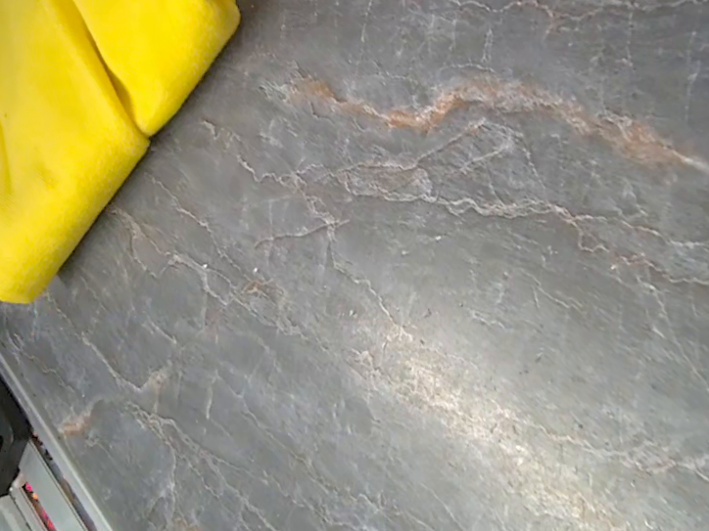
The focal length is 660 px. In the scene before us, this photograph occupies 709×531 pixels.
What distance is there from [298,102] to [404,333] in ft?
0.338

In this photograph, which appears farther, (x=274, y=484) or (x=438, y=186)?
(x=274, y=484)

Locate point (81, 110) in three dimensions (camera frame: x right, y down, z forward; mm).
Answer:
(-129, -70, 331)

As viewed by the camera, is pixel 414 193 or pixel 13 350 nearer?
pixel 414 193

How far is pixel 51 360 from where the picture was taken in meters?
0.398

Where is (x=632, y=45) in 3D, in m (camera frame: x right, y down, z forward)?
(0.088, -0.065, 0.198)

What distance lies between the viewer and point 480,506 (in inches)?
9.24

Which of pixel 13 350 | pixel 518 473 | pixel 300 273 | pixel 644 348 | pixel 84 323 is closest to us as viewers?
pixel 644 348

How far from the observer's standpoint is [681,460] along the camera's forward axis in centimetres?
19.3

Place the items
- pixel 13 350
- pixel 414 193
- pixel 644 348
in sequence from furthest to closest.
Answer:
pixel 13 350, pixel 414 193, pixel 644 348

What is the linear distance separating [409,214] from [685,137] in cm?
10.1

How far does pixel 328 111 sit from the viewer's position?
272mm

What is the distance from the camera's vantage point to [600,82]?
0.669ft

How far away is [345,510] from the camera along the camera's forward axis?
0.891ft

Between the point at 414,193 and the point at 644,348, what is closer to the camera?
the point at 644,348

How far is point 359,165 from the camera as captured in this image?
263 millimetres

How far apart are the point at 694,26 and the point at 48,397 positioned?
0.374 metres

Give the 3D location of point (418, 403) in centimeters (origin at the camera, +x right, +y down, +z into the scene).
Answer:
(2.6, 4.8, 24.9)

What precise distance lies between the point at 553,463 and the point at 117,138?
0.782 feet

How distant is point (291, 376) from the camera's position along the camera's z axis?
0.942ft

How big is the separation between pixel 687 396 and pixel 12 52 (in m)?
0.357

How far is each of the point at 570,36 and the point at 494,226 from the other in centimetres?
6.4

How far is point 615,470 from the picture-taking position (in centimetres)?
20.5
